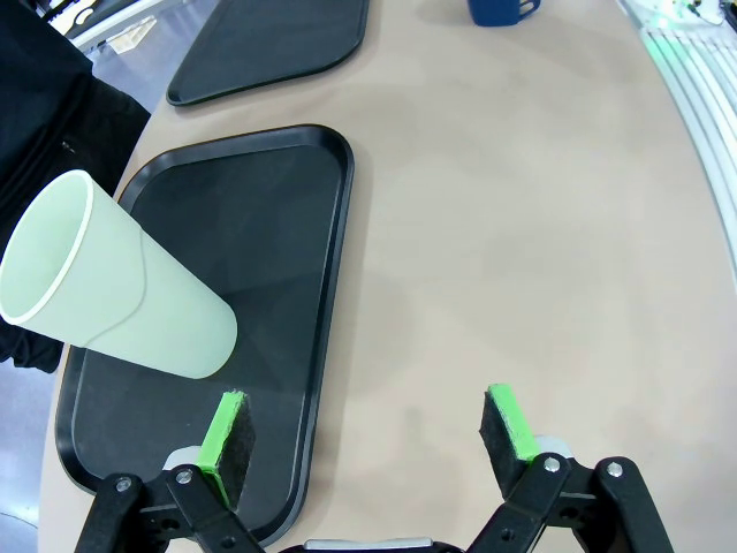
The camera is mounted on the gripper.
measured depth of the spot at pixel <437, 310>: 26.8 centimeters
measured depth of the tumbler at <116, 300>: 18.2 centimeters
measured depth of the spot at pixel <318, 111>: 37.6 centimeters
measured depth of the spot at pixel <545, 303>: 25.1 centimeters
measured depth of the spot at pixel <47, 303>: 14.4 centimeters
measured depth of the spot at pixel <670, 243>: 24.1 centimeters
